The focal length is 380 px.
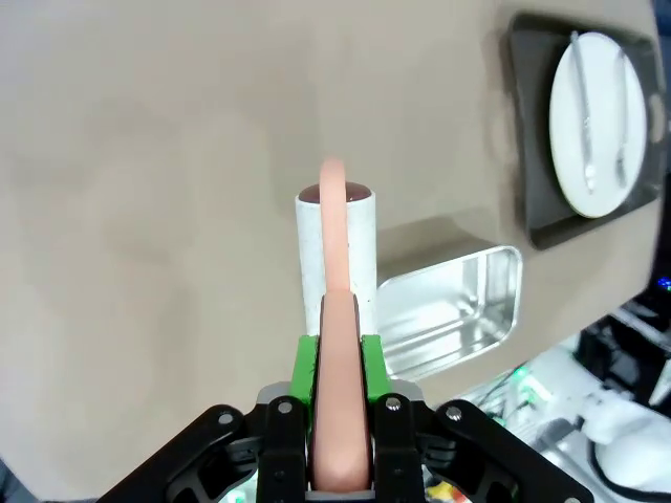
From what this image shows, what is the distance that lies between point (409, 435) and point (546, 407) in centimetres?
83.4

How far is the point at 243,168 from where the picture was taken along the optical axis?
0.319 meters

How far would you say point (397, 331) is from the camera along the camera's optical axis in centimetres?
42.6

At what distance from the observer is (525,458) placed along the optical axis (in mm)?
79

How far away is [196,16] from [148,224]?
0.187 meters

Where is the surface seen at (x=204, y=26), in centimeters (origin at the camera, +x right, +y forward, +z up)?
(-11.0, 26.8, 19.5)

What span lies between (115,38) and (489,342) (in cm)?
49.4

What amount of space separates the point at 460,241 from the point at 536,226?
12.1 centimetres

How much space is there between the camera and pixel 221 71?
28.6cm

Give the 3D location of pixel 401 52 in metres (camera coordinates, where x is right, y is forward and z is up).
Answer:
(0.063, 0.326, 0.196)

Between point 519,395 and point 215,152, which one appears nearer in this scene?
point 215,152

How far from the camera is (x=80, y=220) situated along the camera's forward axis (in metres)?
0.284

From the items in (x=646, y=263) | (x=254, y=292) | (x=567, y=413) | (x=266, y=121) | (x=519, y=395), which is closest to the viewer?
(x=266, y=121)

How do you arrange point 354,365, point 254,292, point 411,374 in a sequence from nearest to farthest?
point 354,365 → point 254,292 → point 411,374

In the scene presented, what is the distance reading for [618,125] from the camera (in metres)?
0.425

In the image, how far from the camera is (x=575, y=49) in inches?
13.99

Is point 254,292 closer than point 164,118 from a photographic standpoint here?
No

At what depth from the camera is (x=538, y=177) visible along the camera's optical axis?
42.0cm

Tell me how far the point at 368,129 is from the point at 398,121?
0.033 meters

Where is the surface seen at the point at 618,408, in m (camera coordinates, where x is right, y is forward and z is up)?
(0.577, 0.579, -0.307)

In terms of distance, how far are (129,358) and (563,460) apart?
116.3 cm

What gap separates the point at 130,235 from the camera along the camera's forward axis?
304 mm

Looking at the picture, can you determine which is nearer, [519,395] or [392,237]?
[392,237]
